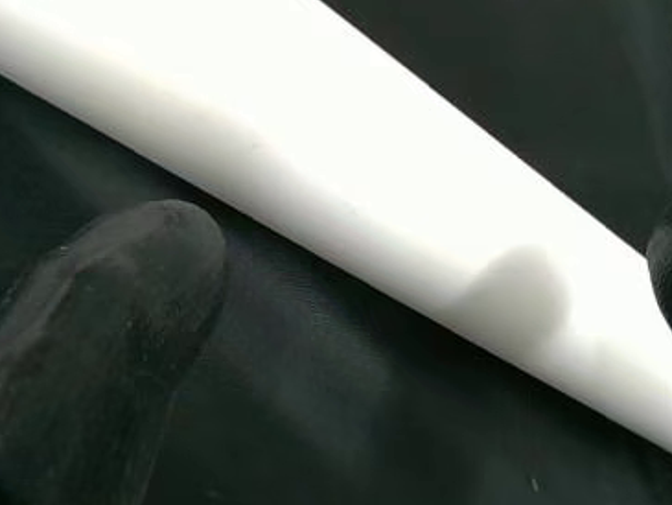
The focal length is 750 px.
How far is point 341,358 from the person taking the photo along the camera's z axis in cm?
14.5

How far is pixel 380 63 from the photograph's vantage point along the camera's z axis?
12.9 centimetres

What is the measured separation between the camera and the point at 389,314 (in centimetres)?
15.3

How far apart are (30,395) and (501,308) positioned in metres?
0.092

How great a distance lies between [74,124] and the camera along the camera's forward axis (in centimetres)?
11.9

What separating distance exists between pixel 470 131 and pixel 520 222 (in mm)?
19

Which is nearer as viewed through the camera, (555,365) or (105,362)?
(105,362)

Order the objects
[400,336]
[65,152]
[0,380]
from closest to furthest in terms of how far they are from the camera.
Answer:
[0,380]
[65,152]
[400,336]

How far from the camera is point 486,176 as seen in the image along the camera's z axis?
13.6 centimetres

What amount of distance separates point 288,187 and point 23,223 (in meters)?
0.040

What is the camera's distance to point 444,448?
15.1 centimetres

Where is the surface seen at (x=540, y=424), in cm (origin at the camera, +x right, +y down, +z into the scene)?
(4.4, 3.7, 16.4)

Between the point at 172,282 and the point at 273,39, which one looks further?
the point at 273,39

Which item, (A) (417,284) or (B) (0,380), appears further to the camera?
(A) (417,284)

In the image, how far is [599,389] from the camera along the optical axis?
0.145 m

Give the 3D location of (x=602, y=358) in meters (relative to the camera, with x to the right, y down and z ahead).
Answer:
(0.051, 0.020, 0.142)

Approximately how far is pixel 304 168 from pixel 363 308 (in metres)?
0.041

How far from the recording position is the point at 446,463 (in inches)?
5.92

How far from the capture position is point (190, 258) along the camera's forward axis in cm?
9.0

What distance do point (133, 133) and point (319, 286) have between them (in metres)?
0.050

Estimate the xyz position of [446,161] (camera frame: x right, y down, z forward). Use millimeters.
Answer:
(20, -16, 131)

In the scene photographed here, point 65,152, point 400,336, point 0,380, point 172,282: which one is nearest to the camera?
point 0,380

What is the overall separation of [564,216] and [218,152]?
0.069m
